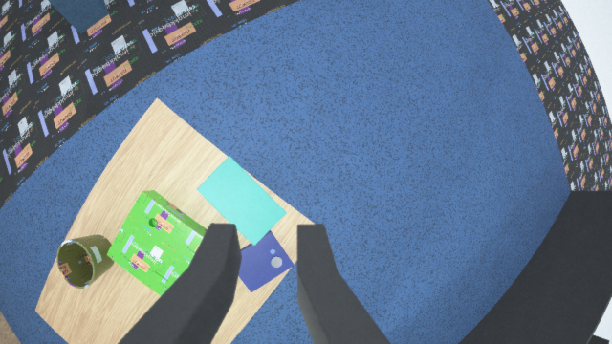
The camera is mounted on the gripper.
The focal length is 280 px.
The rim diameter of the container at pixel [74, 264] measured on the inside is 8cm.
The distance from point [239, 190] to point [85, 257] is 40cm.
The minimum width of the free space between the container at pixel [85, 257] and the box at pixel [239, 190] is 24cm.
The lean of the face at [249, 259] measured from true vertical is 90 deg.
